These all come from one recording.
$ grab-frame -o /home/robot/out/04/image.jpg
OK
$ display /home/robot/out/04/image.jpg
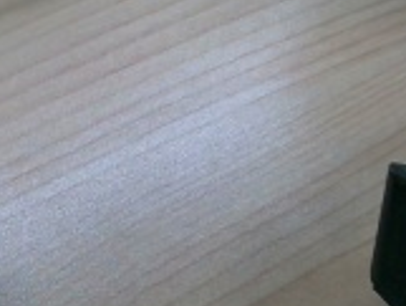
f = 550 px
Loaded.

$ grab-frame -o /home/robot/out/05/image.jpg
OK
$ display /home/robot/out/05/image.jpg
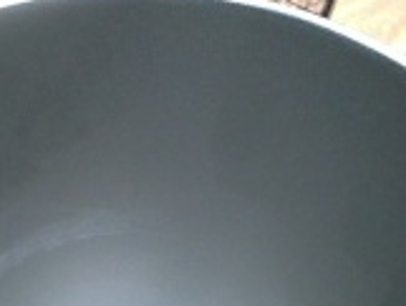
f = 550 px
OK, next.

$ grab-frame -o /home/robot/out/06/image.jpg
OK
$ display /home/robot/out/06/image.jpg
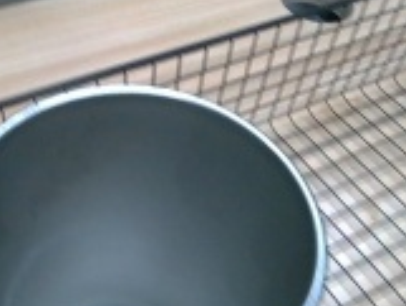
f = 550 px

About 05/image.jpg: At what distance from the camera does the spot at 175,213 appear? 11.0 cm or so.
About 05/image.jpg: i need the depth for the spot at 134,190 Its depth is about 10.7 cm.
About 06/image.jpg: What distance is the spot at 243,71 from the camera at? The spot at 243,71 sits about 34.0 cm away.
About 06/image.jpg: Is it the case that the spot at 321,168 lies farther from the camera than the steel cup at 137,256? Yep.
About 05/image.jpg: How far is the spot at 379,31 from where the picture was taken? About 46.7 cm.
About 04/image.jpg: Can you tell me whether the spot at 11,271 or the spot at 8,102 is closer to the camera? The spot at 11,271, I think.
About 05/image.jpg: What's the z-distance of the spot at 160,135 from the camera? Depth: 10.3 cm.
